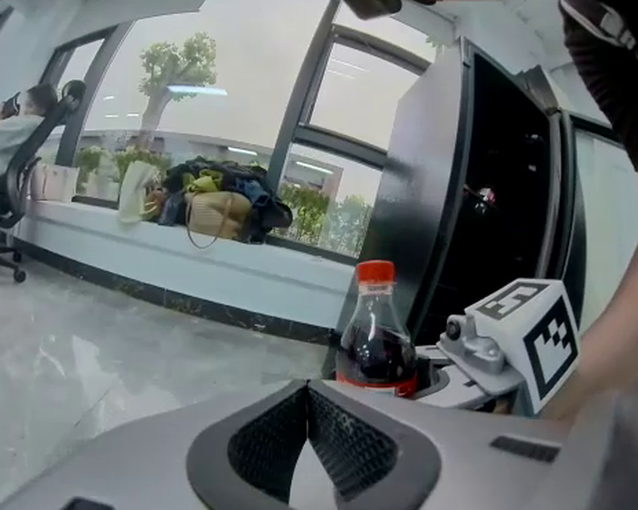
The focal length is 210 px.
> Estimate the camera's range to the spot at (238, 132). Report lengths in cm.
106.0 centimeters
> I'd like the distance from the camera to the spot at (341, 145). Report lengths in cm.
109.4 centimeters
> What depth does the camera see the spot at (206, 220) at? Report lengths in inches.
30.7 inches
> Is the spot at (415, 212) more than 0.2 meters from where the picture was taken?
yes
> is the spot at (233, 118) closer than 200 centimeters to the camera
yes
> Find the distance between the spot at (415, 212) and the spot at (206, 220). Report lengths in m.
0.745 meters
